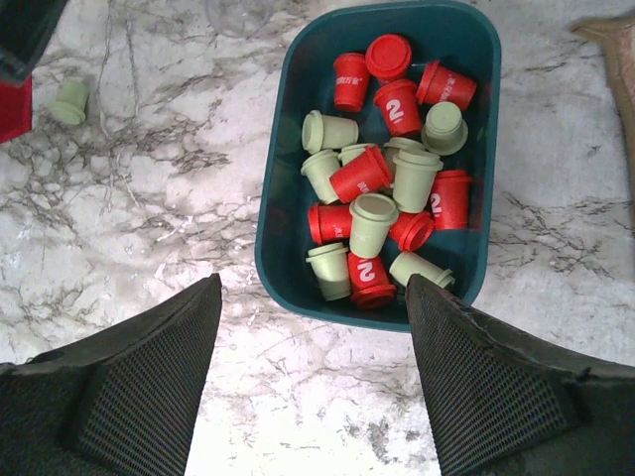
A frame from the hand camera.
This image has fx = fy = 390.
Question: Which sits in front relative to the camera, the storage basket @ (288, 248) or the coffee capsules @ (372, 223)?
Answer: the coffee capsules

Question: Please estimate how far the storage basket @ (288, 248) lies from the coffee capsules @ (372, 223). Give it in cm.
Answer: 8.6 centimeters

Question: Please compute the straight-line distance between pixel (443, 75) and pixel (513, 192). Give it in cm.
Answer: 10.9 centimeters

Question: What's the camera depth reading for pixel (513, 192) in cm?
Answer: 31.1 centimeters

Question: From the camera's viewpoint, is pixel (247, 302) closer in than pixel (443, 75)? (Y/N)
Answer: N

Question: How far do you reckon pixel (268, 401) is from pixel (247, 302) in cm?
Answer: 8.9 centimeters

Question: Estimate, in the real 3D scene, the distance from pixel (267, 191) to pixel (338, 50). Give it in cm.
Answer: 14.7 centimeters

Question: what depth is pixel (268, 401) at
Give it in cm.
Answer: 34.3 centimeters

